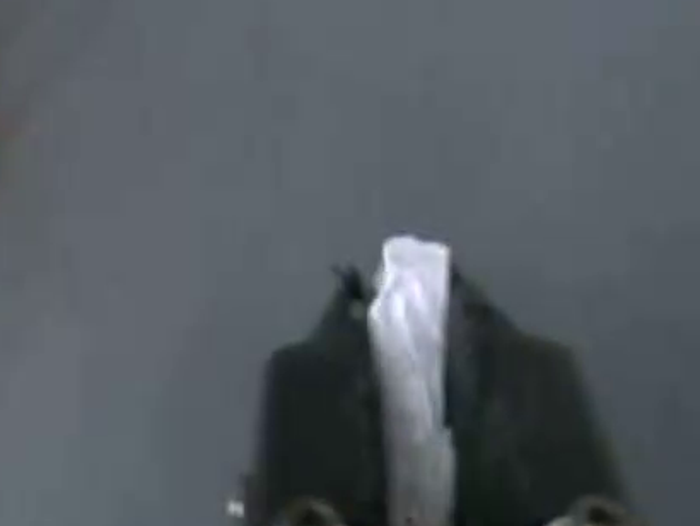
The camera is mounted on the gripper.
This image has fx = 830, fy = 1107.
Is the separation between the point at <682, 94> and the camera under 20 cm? yes
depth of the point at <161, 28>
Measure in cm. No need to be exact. 15 cm
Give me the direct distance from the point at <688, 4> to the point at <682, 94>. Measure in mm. 15 mm
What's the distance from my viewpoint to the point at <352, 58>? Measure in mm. 137 mm
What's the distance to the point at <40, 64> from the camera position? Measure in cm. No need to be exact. 15 cm
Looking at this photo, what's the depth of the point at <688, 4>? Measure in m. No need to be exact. 0.14 m
